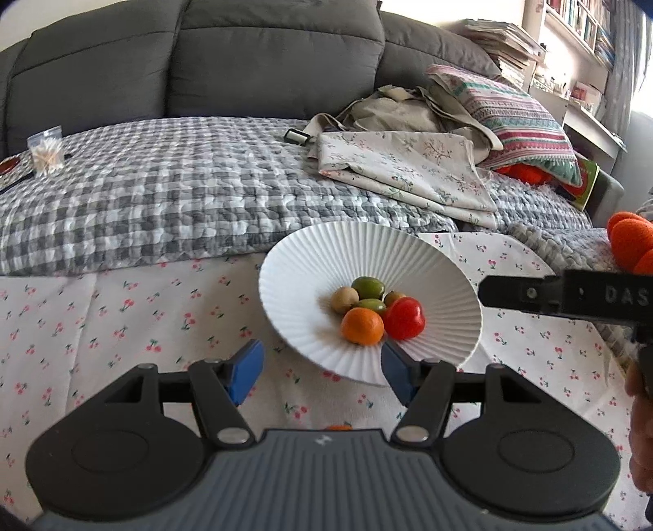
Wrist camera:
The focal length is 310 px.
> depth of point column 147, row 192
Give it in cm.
32.0
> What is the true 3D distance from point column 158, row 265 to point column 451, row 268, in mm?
330
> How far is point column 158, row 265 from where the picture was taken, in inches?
12.1
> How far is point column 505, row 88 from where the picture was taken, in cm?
59.5
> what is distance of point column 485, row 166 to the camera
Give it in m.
0.568
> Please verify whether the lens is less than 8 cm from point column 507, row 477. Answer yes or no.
Yes
